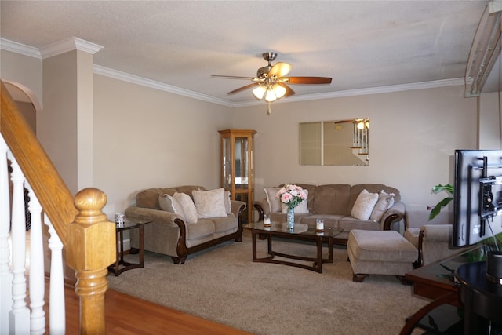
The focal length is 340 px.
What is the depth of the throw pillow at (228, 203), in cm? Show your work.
Edges: (226, 190), (228, 214)
Actual size ~ 39.4 cm
Size in the image = sqrt((228 - 226)**2 + (214 - 190)**2) = 24 px
Distance = focal length * actual size / size in the image = 340 * 39.4 / 24 = 558.2 cm
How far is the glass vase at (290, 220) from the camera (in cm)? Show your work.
Edges: (290, 207), (290, 229)
Actual size ~ 30.5 cm
Size in the image = 229 - 207 = 22 px
Distance = focal length * actual size / size in the image = 340 * 30.5 / 22 = 471.4 cm
